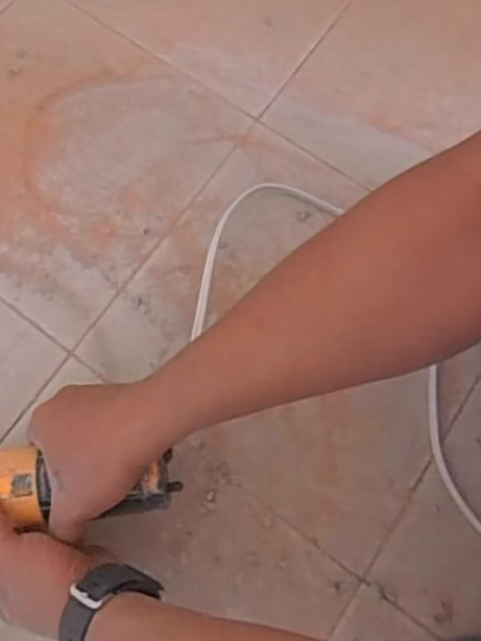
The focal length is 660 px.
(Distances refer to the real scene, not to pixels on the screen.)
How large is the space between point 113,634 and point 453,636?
311 mm

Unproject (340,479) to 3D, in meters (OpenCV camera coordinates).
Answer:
(0.078, 0.128, 0.596)

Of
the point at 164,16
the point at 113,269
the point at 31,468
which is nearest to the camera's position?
the point at 31,468

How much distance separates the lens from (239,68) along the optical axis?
685 mm

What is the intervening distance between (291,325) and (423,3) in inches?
21.56

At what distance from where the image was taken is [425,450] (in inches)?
24.04

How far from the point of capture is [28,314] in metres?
0.588

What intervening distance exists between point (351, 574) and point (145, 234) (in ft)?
1.109

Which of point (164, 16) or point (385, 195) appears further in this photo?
point (164, 16)

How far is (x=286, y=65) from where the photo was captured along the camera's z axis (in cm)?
69.2

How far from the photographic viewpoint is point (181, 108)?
0.667 m

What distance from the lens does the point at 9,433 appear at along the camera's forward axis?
563 mm

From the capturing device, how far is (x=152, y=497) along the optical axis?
0.472 m

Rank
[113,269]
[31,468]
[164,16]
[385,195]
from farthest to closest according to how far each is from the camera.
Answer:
[164,16]
[113,269]
[31,468]
[385,195]

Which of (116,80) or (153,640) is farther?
(116,80)

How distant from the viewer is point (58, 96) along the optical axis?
0.647m

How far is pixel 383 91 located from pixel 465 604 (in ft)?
1.571

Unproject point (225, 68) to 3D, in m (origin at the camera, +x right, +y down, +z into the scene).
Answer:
(-0.018, -0.274, 0.682)

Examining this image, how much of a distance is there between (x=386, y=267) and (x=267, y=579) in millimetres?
328

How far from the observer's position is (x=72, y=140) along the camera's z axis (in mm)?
640

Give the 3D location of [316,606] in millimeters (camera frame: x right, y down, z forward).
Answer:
(53, 220, 568)

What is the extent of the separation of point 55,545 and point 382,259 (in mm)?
287
